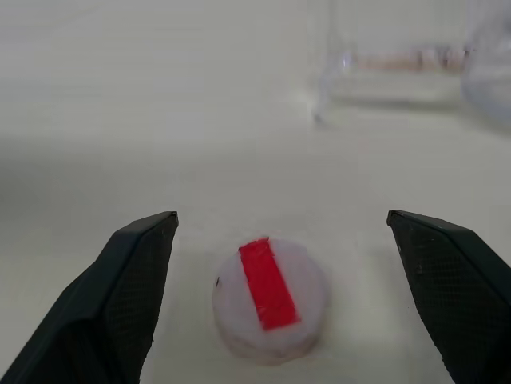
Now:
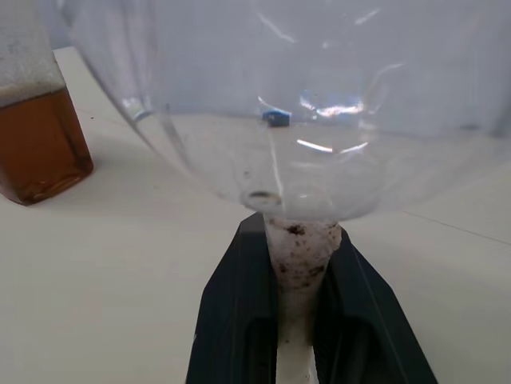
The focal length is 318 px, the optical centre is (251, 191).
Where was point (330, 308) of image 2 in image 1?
on the gripper
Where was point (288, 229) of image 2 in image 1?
moved
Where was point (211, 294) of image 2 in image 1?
on the gripper
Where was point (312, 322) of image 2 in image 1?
on the gripper
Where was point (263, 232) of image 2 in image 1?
on the gripper
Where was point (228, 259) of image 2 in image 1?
on the gripper
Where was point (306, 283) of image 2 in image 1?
moved
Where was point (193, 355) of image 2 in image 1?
on the gripper
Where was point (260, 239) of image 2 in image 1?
on the gripper
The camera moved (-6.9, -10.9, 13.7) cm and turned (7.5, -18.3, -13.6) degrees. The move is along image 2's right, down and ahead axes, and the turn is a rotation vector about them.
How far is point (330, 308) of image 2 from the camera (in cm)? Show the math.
Same point in image 1: it moves with the camera, so can't triangulate
Estimated depth ≈ 6.0 cm
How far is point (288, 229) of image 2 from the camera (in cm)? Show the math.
Same point in image 1: it moved, so can't triangulate
Estimated depth ≈ 6.0 cm
